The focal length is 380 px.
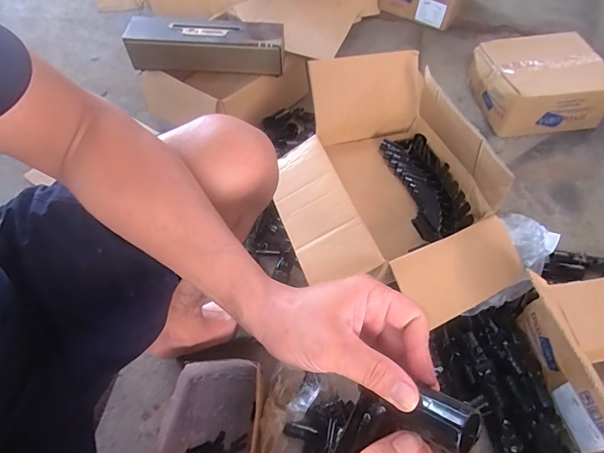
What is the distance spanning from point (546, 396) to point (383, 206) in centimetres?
45.2

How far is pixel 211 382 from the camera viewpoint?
71.1cm

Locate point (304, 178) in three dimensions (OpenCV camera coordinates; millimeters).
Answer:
(6, -93, 753)

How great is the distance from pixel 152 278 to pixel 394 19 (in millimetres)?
1374

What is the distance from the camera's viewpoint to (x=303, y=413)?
2.188ft

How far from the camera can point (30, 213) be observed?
1.432ft

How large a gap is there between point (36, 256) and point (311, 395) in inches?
18.49

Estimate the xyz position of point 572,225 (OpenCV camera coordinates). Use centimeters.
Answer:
(67.0, -0.3, 91.6)

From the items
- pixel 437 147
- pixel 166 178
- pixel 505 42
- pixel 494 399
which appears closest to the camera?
pixel 166 178

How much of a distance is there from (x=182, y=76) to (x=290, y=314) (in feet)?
2.981

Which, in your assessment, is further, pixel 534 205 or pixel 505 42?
pixel 505 42

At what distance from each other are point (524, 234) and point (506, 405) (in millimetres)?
346

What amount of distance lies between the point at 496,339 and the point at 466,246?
186 mm

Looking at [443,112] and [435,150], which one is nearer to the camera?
[443,112]

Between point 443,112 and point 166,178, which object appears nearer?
point 166,178

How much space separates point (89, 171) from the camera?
13.44 inches

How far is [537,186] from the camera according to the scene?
974 mm

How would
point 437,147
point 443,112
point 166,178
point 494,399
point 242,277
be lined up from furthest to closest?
point 437,147
point 443,112
point 494,399
point 166,178
point 242,277

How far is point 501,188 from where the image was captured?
0.682m

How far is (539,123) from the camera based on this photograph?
1.038 metres

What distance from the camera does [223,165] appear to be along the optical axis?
15.91 inches

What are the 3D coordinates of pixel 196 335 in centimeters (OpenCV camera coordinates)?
(-17.8, 18.5, 66.2)

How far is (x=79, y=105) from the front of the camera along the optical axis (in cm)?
34.5
